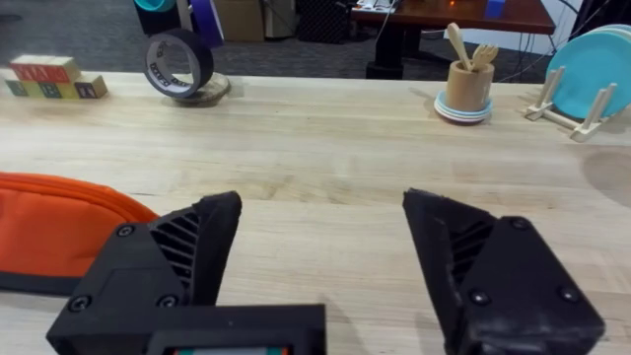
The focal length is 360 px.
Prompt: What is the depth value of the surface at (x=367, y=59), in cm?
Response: 286.2 cm.

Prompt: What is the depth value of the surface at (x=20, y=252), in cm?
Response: 28.9 cm.

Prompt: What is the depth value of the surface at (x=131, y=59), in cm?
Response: 280.8 cm.

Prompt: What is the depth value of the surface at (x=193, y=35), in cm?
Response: 52.3 cm.

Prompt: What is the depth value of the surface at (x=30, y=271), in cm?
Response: 29.4 cm.

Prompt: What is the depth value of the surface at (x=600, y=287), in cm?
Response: 31.6 cm.

